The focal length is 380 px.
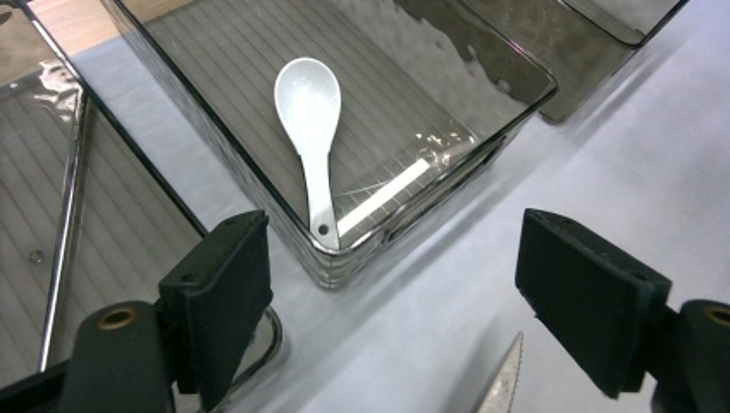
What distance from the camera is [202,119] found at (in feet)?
0.651

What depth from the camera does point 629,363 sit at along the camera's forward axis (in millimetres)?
67

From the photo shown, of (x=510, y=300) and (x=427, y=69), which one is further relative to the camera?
(x=427, y=69)

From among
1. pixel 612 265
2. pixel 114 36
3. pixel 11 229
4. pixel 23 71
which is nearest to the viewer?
pixel 612 265

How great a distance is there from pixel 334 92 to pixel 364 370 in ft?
0.559

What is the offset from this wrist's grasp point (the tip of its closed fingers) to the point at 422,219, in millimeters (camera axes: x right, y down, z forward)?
(26, 0, 117)

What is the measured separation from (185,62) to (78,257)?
0.148m

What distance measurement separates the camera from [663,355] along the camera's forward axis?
2.47 inches

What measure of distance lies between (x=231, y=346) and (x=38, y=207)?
8.30 inches

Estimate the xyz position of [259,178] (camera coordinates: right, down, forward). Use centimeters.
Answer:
(-4.3, -1.2, 15.3)

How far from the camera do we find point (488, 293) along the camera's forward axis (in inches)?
8.73

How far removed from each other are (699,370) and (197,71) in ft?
0.968

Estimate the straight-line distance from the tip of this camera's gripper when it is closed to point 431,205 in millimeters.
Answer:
94

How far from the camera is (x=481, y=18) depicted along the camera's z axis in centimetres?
20.6

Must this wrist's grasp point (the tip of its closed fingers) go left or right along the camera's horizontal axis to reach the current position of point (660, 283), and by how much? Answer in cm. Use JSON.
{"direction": "right", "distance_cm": 4.1}

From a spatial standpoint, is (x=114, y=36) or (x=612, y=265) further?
(x=114, y=36)

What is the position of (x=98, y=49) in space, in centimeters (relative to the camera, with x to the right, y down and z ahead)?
(-19.0, -11.3, 26.4)

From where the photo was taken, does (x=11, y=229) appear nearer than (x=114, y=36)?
Yes

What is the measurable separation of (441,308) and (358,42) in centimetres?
20.8

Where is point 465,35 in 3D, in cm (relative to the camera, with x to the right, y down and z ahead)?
(5.9, -10.1, 22.0)

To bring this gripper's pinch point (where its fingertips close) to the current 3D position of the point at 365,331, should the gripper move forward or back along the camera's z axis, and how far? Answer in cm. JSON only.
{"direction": "forward", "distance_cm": 9.3}

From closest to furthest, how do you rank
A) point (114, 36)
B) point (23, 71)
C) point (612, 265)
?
point (612, 265)
point (23, 71)
point (114, 36)

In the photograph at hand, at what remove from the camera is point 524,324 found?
21.6 centimetres

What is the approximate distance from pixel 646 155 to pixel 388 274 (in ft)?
0.719

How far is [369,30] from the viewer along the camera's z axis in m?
0.288

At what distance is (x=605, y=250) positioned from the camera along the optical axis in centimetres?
7.6

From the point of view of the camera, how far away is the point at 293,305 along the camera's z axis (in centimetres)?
20.8
